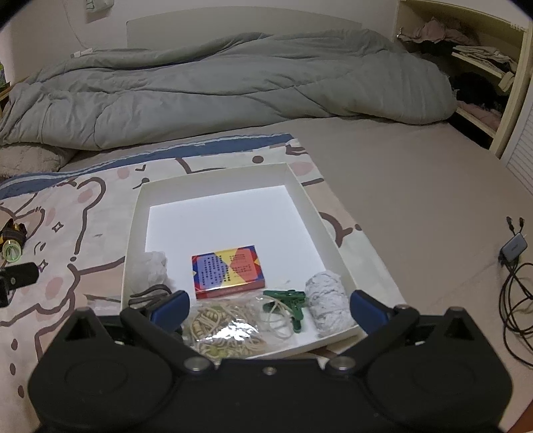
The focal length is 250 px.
How long do you think the colourful card box at (227, 271) is?
Answer:
0.090m.
Which object has the greater depth, the green clip at (289, 305) or the white tray at (213, 180)?
Answer:
The white tray.
Depth to the colourful card box at (227, 271), please.
Answer:
0.315m.
